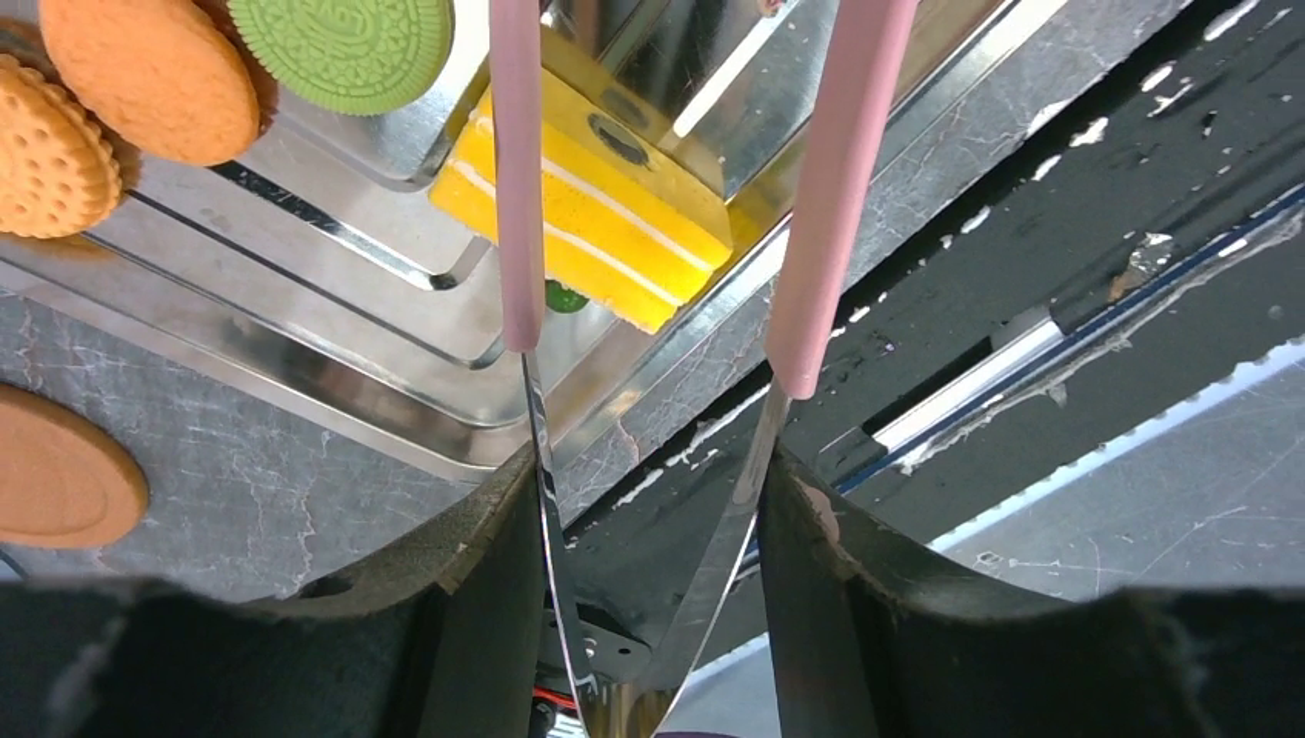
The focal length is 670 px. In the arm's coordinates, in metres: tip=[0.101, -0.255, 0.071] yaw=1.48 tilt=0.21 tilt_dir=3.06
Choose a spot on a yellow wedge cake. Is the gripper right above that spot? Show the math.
Yellow wedge cake: pixel (636, 222)
Spot straight below the gripper: (655, 299)
Error right in the picture: about -0.005 m
Error up in the picture: about 0.039 m
Picture right, in the arm's axes = (cos(yaw), sin(yaw)) = (cos(1.48), sin(1.48)) = (0.091, 0.996)
Picture up, in the arm's axes = (-sin(yaw), cos(yaw)) = (-0.996, 0.091)
Move = error right * picture right + error up * picture up = -0.005 * (0.091, 0.996) + 0.039 * (-0.996, 0.091) = (-0.039, -0.001) m
New position = tip + move = (0.101, -0.255) + (-0.039, -0.001) = (0.062, -0.256) m
Distance to move = sqrt((-0.039)^2 + (-0.001)^2) = 0.039 m
Lined up (within 0.02 m)? 0.039 >= 0.02, so no
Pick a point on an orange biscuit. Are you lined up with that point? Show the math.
Orange biscuit: pixel (146, 62)
Spot straight below the gripper: (655, 299)
Error right in the picture: about -0.112 m
Error up in the picture: about 0.070 m
Picture right, in the arm's axes = (cos(yaw), sin(yaw)) = (cos(1.48), sin(1.48)) = (0.091, 0.996)
Picture up, in the arm's axes = (-sin(yaw), cos(yaw)) = (-0.996, 0.091)
Move = error right * picture right + error up * picture up = -0.112 * (0.091, 0.996) + 0.070 * (-0.996, 0.091) = (-0.080, -0.105) m
New position = tip + move = (0.101, -0.255) + (-0.080, -0.105) = (0.021, -0.360) m
Distance to move = sqrt((-0.080)^2 + (-0.105)^2) = 0.132 m
Lined up (within 0.02 m)? 0.132 >= 0.02, so no
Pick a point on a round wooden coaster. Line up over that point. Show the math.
Round wooden coaster: pixel (74, 495)
Spot straight below the gripper: (655, 299)
Error right in the picture: about -0.218 m
Error up in the picture: about -0.081 m
Picture right, in the arm's axes = (cos(yaw), sin(yaw)) = (cos(1.48), sin(1.48)) = (0.091, 0.996)
Picture up, in the arm's axes = (-sin(yaw), cos(yaw)) = (-0.996, 0.091)
Move = error right * picture right + error up * picture up = -0.218 * (0.091, 0.996) + (-0.081) * (-0.996, 0.091) = (0.061, -0.224) m
New position = tip + move = (0.101, -0.255) + (0.061, -0.224) = (0.162, -0.479) m
Distance to move = sqrt(0.061^2 + (-0.224)^2) = 0.232 m
Lined up to begin with (within 0.02 m)? 0.232 >= 0.02, so no
